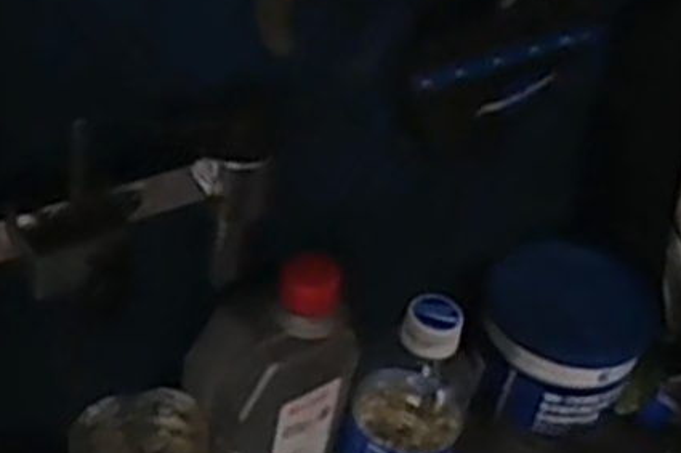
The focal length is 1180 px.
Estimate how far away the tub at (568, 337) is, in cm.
73.4
